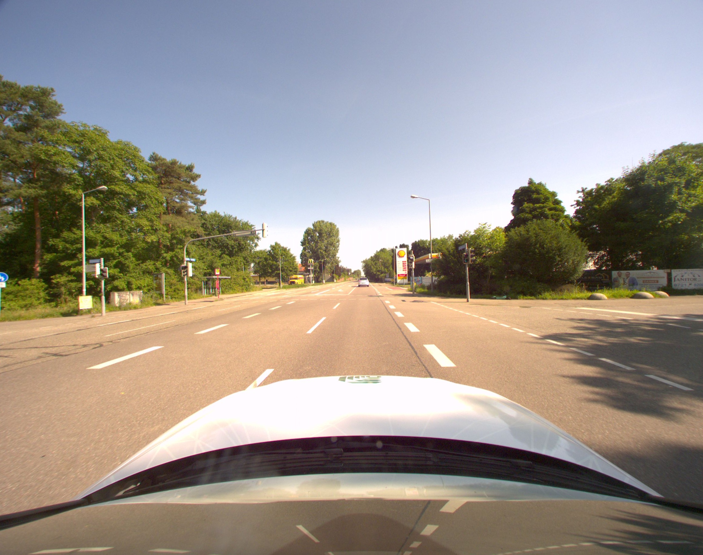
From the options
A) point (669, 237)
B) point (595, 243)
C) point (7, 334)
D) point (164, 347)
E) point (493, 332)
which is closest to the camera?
point (164, 347)

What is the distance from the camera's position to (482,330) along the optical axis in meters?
7.15

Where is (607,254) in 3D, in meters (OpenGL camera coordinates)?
(19.13, 1.58, -20.02)

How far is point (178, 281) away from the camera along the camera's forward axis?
28.4 meters

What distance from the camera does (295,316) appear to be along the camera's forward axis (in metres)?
10.8

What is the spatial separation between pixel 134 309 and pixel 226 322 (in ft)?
54.3

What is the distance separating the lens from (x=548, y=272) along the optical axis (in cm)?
1675

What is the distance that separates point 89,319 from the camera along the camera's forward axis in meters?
14.9

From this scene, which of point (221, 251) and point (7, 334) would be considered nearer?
point (7, 334)

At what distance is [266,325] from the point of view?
878 centimetres

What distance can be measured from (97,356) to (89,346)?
5.63 ft

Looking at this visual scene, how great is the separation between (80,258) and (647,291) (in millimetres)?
38187

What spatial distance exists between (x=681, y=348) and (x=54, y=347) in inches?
560

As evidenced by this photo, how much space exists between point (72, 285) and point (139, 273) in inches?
249

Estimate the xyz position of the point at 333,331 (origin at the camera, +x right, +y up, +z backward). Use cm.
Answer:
(-67, -157, -753)

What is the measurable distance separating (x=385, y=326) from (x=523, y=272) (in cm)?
1463

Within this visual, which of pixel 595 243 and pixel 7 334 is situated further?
pixel 595 243

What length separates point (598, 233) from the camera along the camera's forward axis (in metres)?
20.0

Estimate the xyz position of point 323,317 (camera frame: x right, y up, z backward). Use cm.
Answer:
(-131, -161, -1036)

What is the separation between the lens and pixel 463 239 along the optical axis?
21.6 meters

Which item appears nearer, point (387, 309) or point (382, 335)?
point (382, 335)

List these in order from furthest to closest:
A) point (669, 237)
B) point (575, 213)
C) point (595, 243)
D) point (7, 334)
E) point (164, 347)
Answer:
point (575, 213) > point (595, 243) > point (669, 237) > point (7, 334) > point (164, 347)

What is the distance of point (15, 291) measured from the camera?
1874 cm
